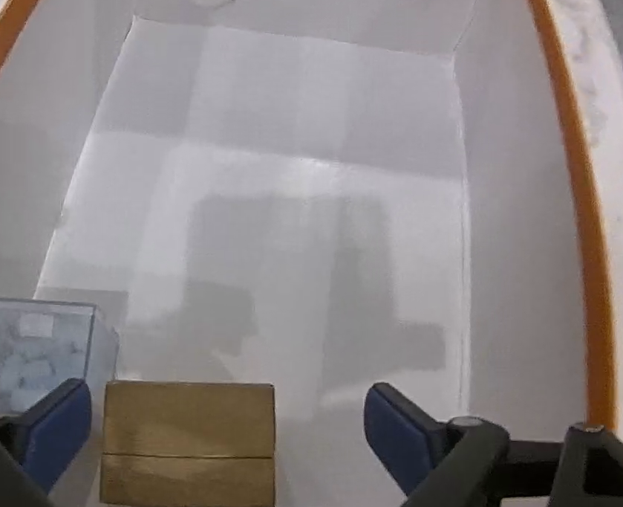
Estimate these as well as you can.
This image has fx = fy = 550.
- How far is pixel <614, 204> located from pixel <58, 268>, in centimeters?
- Roughly 32.4 centimeters
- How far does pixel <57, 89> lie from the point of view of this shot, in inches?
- Roughly 9.4 inches
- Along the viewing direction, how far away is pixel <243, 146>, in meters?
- Roughly 0.295 meters
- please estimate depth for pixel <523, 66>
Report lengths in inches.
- Roughly 8.9 inches
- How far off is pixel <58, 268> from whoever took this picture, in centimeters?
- Roughly 25.5 centimeters
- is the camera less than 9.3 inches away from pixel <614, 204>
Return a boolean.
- False
